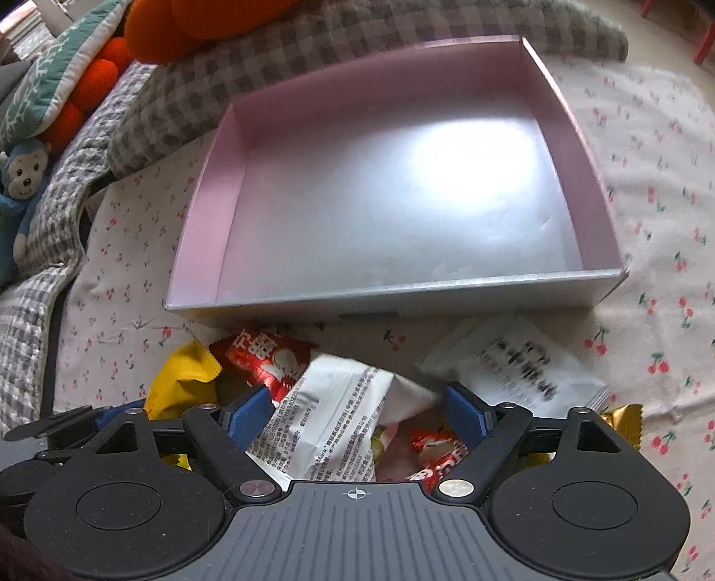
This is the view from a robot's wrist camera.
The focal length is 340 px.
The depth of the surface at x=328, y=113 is 27.1 cm.
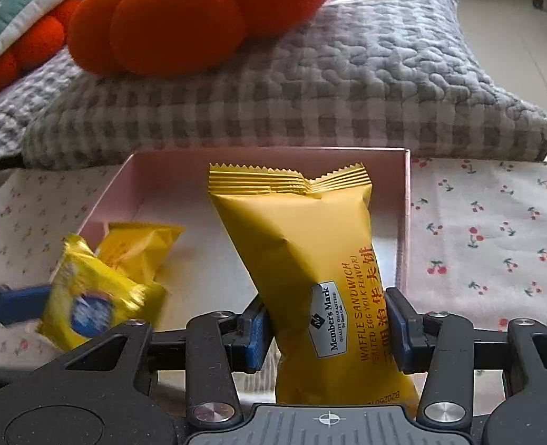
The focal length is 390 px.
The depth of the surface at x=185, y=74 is 39.7 cm.
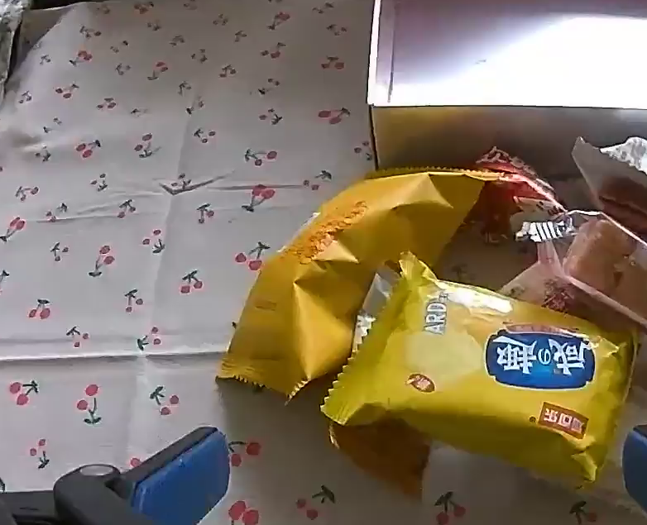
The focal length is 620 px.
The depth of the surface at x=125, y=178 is 33.7 cm.
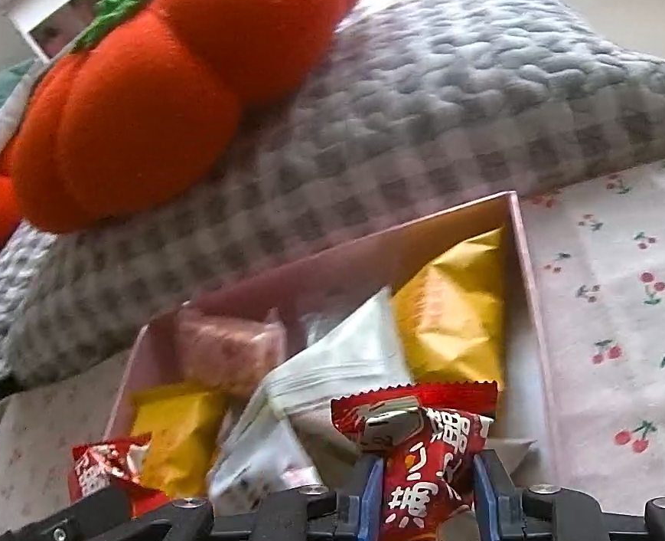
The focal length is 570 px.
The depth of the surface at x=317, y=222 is 37.5 cm.
